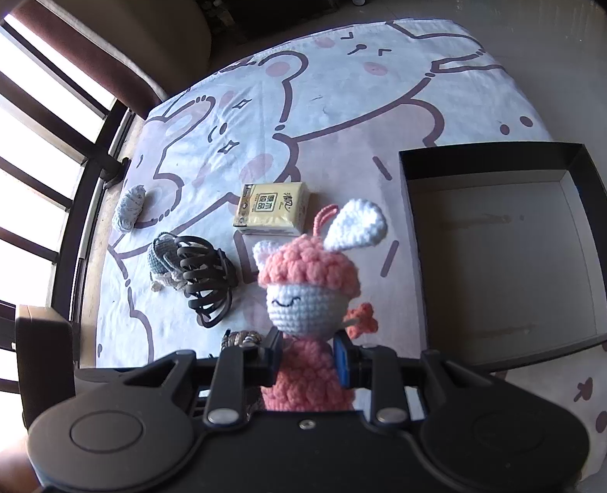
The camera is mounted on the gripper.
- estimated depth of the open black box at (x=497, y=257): 22 centimetres
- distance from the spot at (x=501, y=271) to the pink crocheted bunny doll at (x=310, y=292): 20 centimetres
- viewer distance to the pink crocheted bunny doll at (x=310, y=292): 12 centimetres
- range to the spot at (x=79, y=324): 50 centimetres
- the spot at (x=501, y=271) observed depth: 22 centimetres
